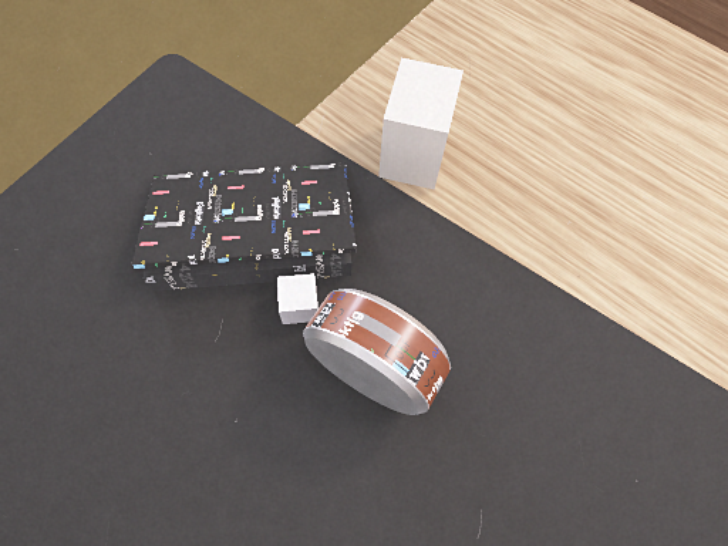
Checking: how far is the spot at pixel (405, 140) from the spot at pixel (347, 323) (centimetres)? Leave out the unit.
15.1
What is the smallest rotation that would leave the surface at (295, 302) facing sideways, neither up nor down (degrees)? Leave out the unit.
89
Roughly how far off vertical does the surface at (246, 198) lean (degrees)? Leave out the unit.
71
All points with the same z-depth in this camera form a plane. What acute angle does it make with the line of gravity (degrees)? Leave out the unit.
66
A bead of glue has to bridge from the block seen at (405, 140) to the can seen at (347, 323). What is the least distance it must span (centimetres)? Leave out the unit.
12.0
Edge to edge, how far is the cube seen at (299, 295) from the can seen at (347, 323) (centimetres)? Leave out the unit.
1.0
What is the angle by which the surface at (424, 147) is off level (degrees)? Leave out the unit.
90
